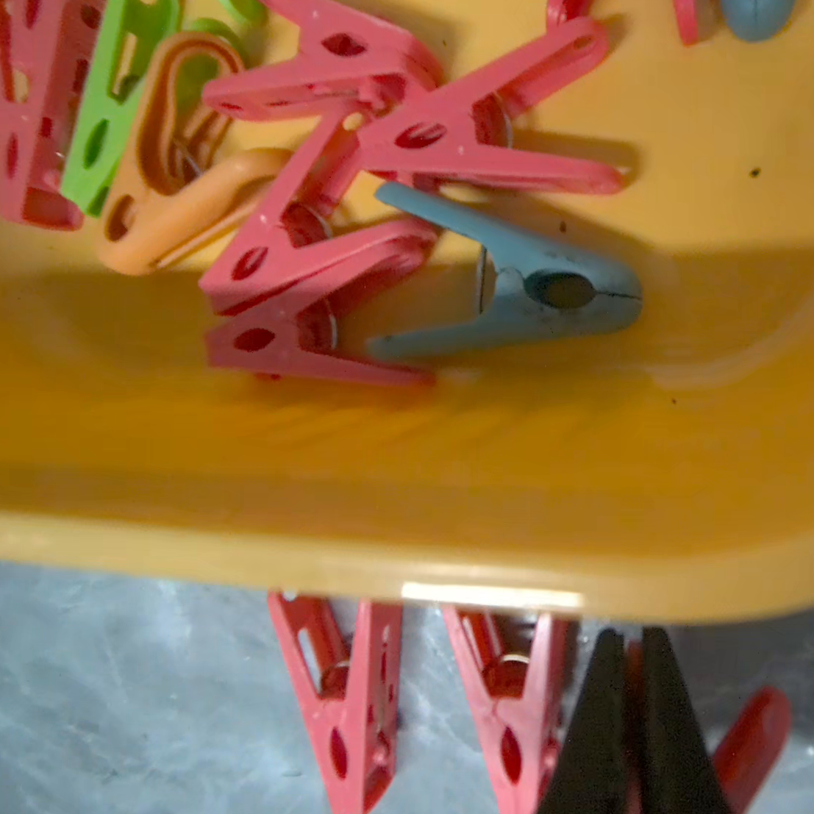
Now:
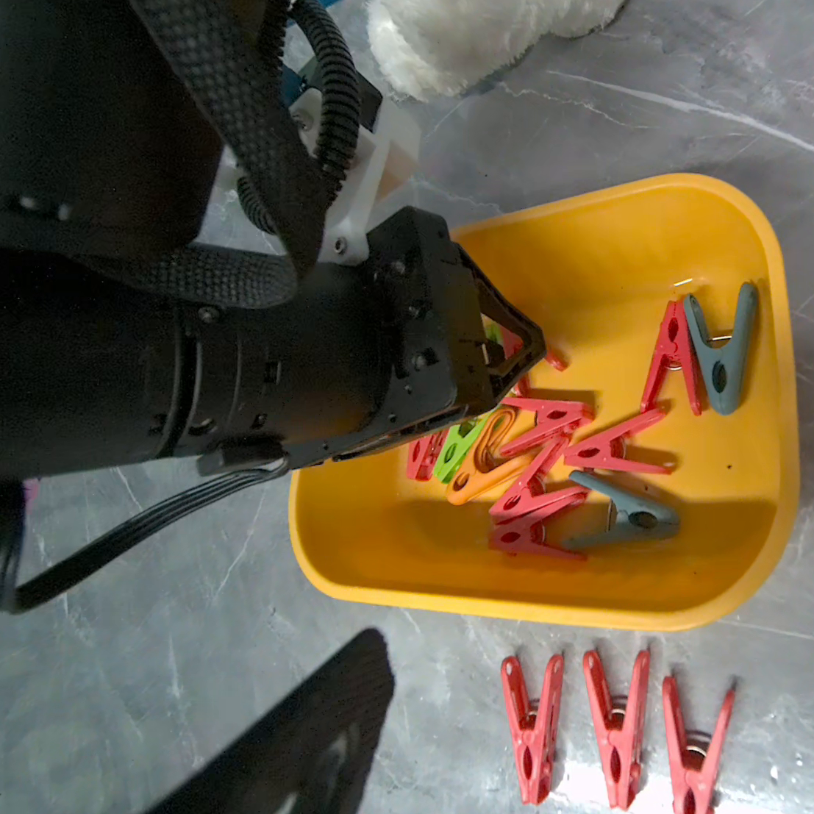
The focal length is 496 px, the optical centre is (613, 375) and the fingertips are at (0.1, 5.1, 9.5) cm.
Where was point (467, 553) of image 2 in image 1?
[175, 376]
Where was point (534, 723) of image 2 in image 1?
[346, 687]
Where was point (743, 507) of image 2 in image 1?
[784, 259]
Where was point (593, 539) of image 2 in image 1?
[443, 336]
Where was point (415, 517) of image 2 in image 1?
[58, 307]
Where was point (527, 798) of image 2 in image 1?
[343, 808]
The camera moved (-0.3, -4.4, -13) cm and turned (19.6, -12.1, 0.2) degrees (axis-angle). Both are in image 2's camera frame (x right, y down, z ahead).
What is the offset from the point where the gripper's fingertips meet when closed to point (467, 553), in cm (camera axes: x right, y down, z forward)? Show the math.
In image 1: (175, 376)
Lens distortion: small
With the camera's turn undone = (175, 376) rotated by (-19.6, 12.1, -0.2) degrees = (317, 541)
Shift in x = 317 - 467 = -150 px
Pixels from centre = 317 - 613 = -296 px
Depth = (focal length * move right - pixels from centre * move ahead) / shift = (496 * (-0.3) - (-296) * (-13)) / (-150) = (-148.8 - 3848) / (-150) = -3996.8 / (-150) = 26.6 cm
Right of the camera ≈ -7.9 cm
Down from the camera ≈ 9.0 cm
Offset = (right, down, depth) - fingertips = (-7.9, 9.0, 26.6) - (0.1, 5.1, 9.5) = (-8.0, 3.9, 17.1) cm
If I closed now, would that point be between the fingertips? no
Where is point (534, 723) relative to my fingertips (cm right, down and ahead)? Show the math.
In image 1: (346, 687)
Lens distortion: small
With the camera's turn undone = (346, 687) rotated by (-19.6, 12.1, -0.2) degrees = (407, 947)
Shift in y = 947 - 723 = 224 px
Pixels from centre = 947 - 375 = 572 px
Depth = (focal length * move down - pixels from centre * move ahead) / shift = (496 * (-4.4) - 572 * (-13)) / 224 = (-2182.4 - (-7436)) / 224 = 5253.6 / 224 = 23.5 cm
Right of the camera ≈ -3.8 cm
Down from the camera ≈ 15.4 cm
Offset = (right, down, depth) - fingertips = (-3.8, 15.4, 23.5) - (0.1, 5.1, 9.5) = (-3.9, 10.3, 14.0) cm
If I closed now, would that point be between the fingertips? no
